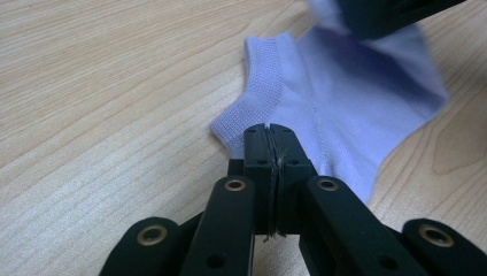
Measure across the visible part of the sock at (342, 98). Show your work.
Physical size: about 9.8 cm
Endpoints: (247, 66), (421, 125)
Size in the image = sqrt((421 - 247)^2 + (125 - 66)^2) = 184 px
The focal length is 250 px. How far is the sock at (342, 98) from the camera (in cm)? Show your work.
Distance = focal length * physical size / size in the image = 250 * 9.8 / 184 = 13.3 cm
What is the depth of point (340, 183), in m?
0.07
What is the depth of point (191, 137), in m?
0.12
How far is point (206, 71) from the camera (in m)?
0.13
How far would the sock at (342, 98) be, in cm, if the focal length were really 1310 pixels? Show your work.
Distance = focal length * physical size / size in the image = 1310 * 9.8 / 184 = 69.8 cm
